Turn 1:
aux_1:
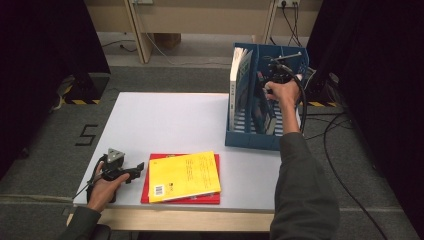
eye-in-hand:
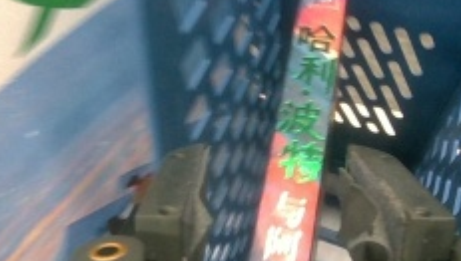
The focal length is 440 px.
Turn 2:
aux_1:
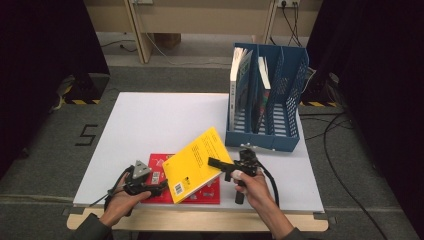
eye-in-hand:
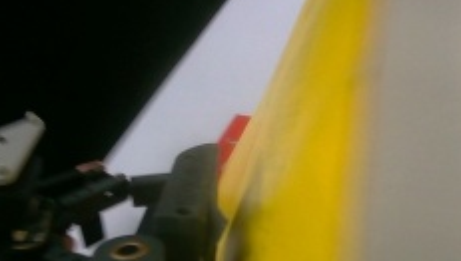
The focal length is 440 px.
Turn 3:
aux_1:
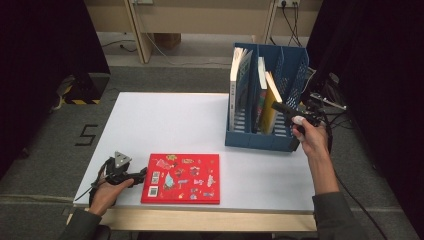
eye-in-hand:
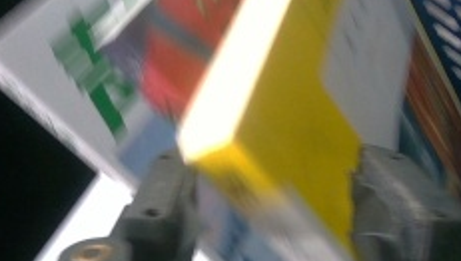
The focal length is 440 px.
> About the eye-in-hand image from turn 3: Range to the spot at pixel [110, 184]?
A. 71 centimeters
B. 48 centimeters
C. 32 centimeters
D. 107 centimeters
A.
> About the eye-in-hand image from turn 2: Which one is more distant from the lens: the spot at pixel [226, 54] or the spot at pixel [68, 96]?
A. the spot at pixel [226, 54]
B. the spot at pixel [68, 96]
B.
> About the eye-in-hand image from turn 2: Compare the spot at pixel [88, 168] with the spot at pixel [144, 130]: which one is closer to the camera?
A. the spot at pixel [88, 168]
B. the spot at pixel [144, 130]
A.
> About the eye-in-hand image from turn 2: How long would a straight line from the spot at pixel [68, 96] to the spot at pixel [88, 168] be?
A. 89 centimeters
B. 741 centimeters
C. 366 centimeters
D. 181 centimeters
A.
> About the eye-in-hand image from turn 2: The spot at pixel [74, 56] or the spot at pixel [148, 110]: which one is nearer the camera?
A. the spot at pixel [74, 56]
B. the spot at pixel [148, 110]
B.
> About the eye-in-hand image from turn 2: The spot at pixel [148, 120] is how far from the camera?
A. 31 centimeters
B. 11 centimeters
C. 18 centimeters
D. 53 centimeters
D.
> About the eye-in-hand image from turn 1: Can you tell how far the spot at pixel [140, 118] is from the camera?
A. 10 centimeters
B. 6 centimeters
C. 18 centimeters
C.
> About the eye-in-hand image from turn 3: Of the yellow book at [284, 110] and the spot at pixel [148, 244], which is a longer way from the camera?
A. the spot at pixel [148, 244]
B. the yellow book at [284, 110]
B.
